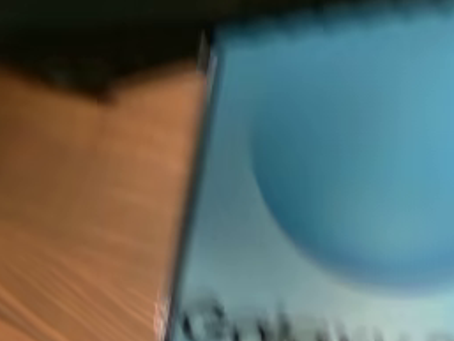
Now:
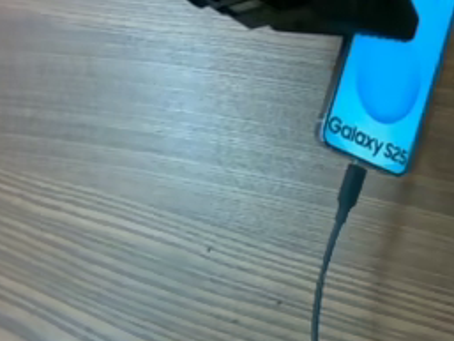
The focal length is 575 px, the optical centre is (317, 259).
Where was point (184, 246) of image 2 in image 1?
out of view
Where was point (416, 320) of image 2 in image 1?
out of view
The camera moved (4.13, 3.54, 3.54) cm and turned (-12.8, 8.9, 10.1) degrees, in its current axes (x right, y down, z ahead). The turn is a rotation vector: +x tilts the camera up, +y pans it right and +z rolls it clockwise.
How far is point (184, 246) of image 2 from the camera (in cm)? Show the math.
Match in image 1: out of view, so can't triangulate
Depth by eye ≈ 40.8 cm
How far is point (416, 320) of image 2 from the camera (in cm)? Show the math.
Match in image 1: out of view, so can't triangulate
Depth by eye ≈ 35.7 cm
